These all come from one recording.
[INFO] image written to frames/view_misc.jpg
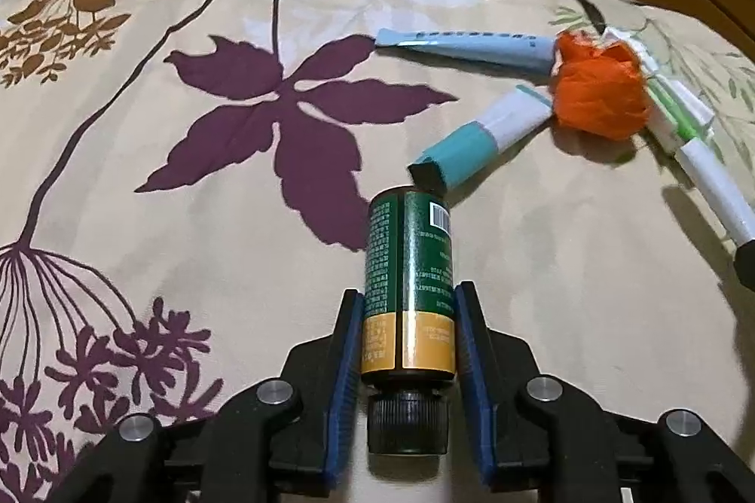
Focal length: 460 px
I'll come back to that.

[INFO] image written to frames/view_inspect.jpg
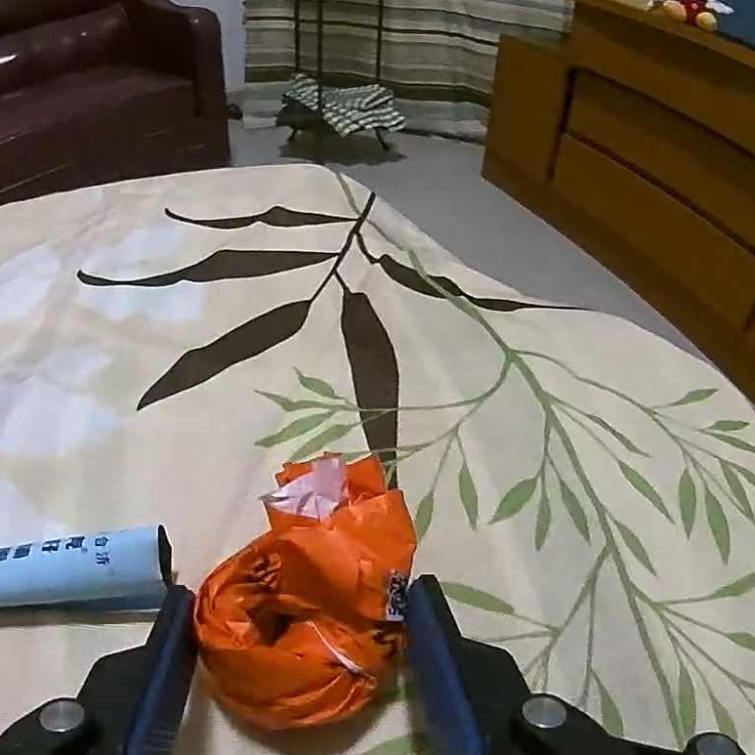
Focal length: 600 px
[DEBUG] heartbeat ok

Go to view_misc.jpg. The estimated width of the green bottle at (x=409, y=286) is 0.02 metres.
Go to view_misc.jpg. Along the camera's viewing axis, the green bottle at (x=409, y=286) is 0.11 metres out.
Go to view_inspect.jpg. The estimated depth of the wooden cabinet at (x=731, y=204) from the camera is 0.92 metres.
